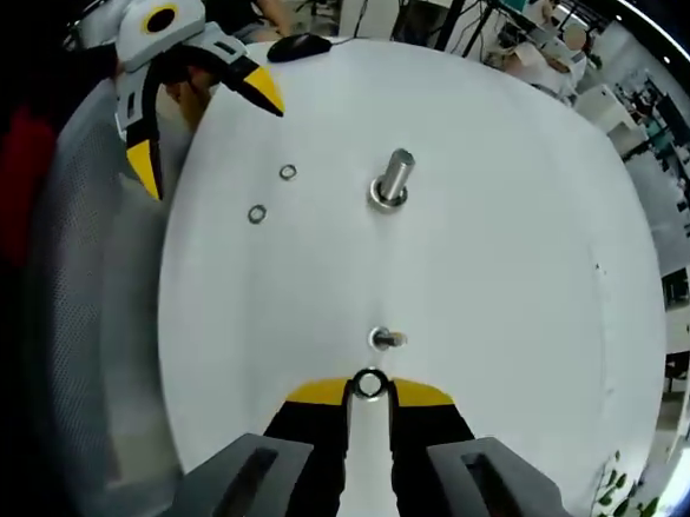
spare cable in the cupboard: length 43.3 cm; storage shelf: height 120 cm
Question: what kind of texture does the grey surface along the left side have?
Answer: it has a fine mesh texture with lots of tiny holes.

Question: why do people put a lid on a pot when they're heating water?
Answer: the lid keeps heat and steam in, so the water boils faster.

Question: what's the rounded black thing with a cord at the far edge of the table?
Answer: it looks like a wired computer mouse.

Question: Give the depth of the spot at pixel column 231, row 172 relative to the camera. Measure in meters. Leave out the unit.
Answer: 0.242

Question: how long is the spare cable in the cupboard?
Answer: 43.3 cm

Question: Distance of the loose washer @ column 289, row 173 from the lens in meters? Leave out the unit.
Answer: 0.244

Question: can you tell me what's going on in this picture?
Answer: a gripper with yellow-tipped fingers is holding a metal ring over a white table with two standing bolts and a couple of small rings, while another similar gripper sits at the upper left and a busy room shows in the background.

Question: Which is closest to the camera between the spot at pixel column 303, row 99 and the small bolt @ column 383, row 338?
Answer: small bolt @ column 383, row 338

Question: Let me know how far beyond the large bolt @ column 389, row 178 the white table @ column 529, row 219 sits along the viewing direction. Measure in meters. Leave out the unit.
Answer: 0.056

